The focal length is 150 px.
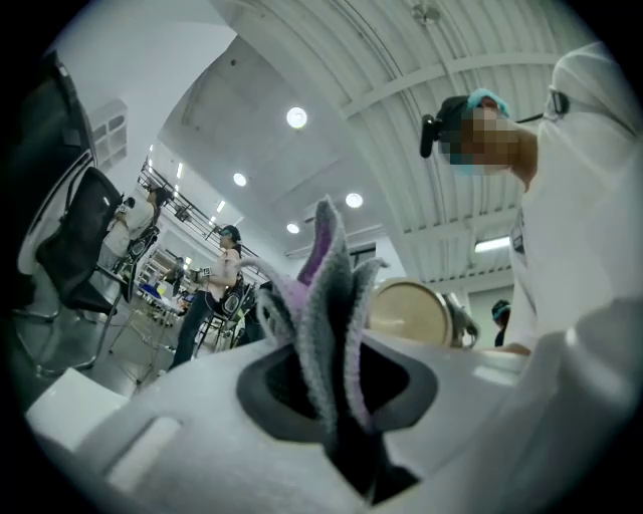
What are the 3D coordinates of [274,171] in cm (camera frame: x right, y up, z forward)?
(-203.6, 312.5, 505.6)

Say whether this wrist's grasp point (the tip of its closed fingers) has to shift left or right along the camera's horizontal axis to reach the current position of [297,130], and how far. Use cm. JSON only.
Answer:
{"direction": "left", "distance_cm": 95.4}

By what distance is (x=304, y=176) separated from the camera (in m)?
5.097

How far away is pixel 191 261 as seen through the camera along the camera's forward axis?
430.8 centimetres

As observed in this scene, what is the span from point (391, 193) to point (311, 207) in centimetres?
447.3

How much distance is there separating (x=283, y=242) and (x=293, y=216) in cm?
191.3

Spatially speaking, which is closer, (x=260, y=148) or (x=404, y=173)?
(x=404, y=173)

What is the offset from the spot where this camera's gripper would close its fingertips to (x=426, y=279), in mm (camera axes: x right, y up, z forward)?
(2362, -554, 3219)

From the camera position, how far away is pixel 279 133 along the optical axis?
3.890m

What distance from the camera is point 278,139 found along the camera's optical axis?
4056 mm

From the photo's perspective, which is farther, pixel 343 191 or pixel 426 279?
pixel 343 191

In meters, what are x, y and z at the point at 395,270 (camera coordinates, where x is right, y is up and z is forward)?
(1.924, -0.461, 4.225)

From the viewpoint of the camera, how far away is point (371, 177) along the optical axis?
154.1cm

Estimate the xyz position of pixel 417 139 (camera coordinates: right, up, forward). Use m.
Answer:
(0.933, 1.234, 1.245)

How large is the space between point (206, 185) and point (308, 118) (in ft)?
16.339

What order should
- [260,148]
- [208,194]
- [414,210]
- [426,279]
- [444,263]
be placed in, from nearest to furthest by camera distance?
[414,210] < [444,263] < [426,279] < [260,148] < [208,194]

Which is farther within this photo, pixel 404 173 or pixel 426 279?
pixel 426 279

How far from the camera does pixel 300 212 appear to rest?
6.472 meters

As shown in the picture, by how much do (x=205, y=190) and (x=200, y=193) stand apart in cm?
41.9

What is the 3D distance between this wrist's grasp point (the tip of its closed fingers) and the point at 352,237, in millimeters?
5730

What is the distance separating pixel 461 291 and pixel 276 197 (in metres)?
7.057

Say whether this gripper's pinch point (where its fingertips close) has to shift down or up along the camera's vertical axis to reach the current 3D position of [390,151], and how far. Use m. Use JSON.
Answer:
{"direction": "up", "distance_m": 1.217}

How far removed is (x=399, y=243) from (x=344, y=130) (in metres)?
1.740

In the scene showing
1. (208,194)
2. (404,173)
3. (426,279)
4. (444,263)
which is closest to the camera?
(404,173)

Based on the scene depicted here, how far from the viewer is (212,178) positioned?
16.127ft

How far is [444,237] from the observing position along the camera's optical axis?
6.660 ft

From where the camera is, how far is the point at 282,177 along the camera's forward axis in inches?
206.06
